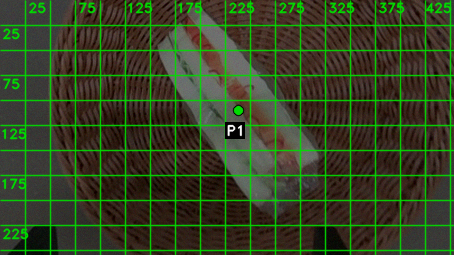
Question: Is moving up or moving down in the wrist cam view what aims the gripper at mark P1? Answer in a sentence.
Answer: Per the wrist feed, pointing the jaws at mark P1 needs a move up.

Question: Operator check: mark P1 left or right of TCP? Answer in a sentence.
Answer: In the photo, mark P1 is found to the right of the gripper.

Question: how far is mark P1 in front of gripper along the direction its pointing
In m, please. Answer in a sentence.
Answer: In the gripper's forward direction, the gap from the tips to mark P1 measures 0.101 metres.

